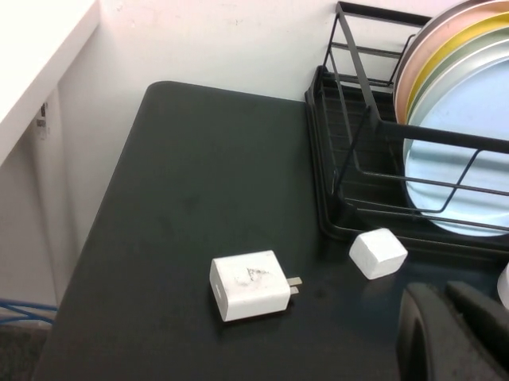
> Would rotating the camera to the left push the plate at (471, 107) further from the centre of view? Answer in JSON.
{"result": "yes"}
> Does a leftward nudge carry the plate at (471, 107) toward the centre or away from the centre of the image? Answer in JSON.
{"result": "toward the centre"}
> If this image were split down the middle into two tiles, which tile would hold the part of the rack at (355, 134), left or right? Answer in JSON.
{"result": "right"}
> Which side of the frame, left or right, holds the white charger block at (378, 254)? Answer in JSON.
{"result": "right"}
